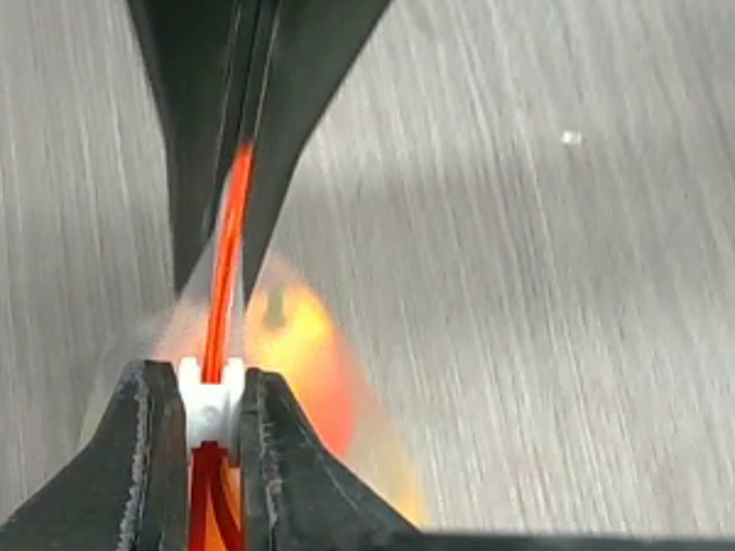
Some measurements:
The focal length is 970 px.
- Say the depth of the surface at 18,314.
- I'd say 376 mm.
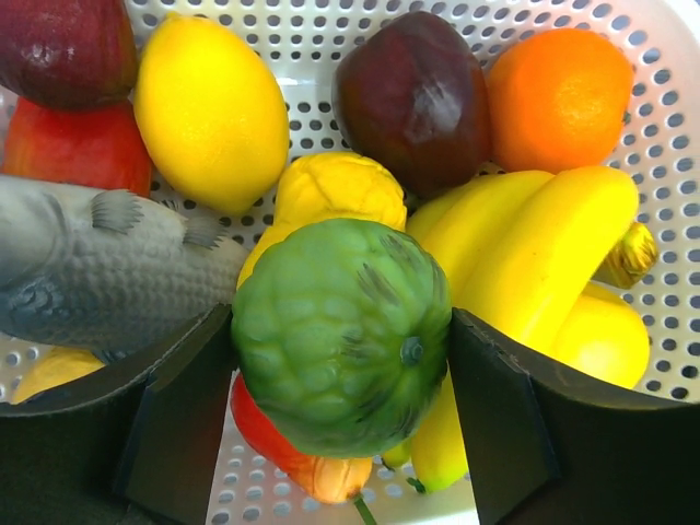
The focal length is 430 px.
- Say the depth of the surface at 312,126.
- I'd say 245 mm.
